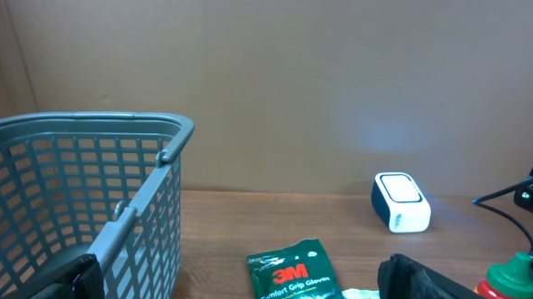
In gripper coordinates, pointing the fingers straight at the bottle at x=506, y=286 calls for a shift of 28 centimetres right and 19 centimetres down.
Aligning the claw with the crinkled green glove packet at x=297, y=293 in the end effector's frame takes 8 centimetres right and 30 centimetres down.
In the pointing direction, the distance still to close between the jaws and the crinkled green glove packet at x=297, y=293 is 25 centimetres.
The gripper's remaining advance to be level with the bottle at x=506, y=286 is 16 centimetres.
